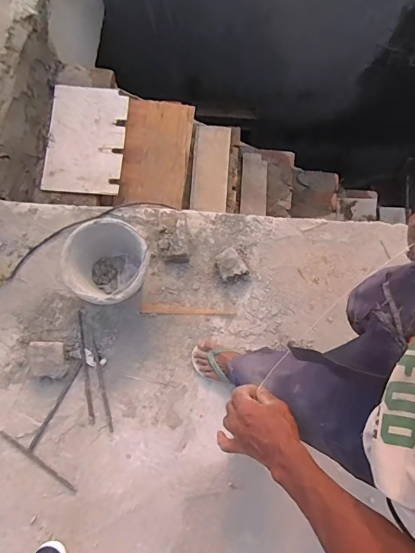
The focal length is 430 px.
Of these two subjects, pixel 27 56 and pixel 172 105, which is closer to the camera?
pixel 27 56

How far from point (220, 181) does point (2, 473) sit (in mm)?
1524

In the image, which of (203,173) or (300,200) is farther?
(300,200)

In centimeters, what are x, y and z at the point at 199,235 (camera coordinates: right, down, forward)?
(-2.5, -13.5, 145.4)

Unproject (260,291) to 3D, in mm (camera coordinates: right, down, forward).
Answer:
(173, 51, 1396)

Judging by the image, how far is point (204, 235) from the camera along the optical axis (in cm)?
145.6

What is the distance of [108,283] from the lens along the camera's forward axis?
4.602ft

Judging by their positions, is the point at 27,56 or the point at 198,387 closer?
the point at 198,387

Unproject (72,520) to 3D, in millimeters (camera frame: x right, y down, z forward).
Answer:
(-400, 721, 1230)

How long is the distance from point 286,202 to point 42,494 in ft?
5.649

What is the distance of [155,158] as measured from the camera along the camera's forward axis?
1.957 metres

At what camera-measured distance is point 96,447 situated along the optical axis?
128.2 centimetres

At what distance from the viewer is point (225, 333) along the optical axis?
1.364 metres

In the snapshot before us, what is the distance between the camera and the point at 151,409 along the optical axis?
130.5cm

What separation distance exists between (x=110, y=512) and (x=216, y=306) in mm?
702

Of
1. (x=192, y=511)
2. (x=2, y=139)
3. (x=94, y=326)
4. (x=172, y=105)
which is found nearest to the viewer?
(x=192, y=511)

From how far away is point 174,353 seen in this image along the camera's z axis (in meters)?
1.351

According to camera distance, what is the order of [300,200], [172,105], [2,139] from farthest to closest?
[300,200] → [172,105] → [2,139]

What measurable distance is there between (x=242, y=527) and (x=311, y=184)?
1903 mm

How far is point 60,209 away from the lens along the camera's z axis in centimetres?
148.5

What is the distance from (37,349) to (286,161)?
5.284ft

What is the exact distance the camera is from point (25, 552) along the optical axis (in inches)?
47.58

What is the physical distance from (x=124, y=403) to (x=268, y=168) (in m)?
1.476
